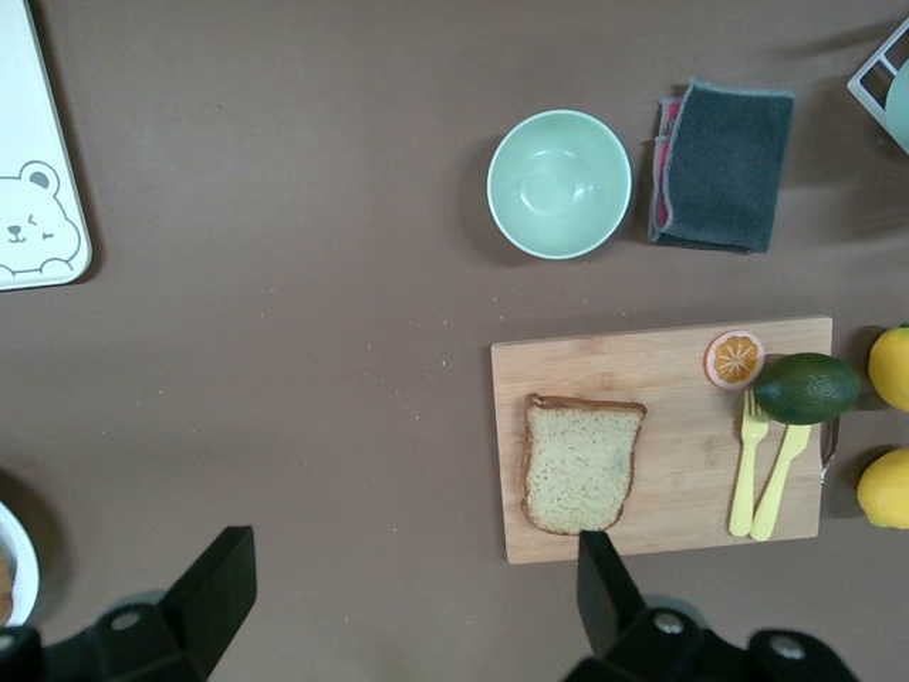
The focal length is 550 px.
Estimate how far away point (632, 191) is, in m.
0.509
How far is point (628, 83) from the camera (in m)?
0.488
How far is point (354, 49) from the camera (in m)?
0.481
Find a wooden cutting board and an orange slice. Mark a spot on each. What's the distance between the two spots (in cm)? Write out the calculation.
Wooden cutting board: pixel (686, 455), depth ≈ 55.7 cm
Orange slice: pixel (733, 361), depth ≈ 52.9 cm
Offset in the image plane ≈ 10.2 cm
Depth offset = 55.7 - 52.9 = 2.8 cm
Total distance = sqrt(offset in the image plane^2 + depth offset^2) = sqrt(10.2^2 + 2.8^2) = 10.6 cm
